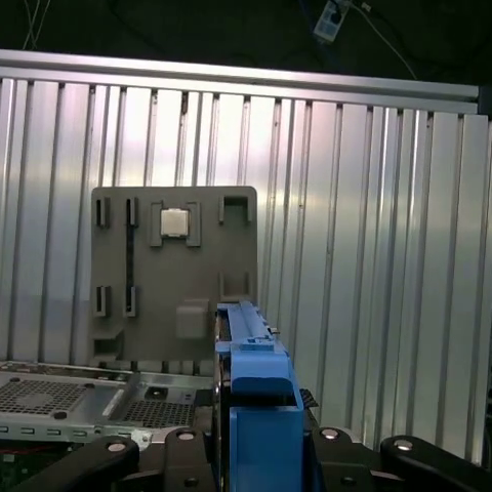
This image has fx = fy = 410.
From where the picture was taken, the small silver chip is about 498 millimeters away.
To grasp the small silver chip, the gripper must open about 33 millimeters.
